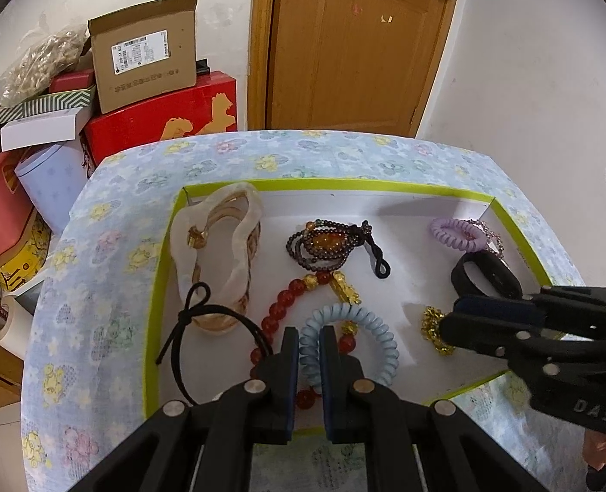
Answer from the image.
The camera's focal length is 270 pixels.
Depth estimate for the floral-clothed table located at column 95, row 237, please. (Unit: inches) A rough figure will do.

7 in

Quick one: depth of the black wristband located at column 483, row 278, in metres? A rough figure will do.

0.18 m

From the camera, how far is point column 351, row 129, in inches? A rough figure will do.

41 in

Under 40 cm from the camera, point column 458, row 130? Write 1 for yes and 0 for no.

0

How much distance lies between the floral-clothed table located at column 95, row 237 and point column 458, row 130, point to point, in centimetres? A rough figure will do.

145 cm

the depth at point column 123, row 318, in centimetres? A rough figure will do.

13 cm

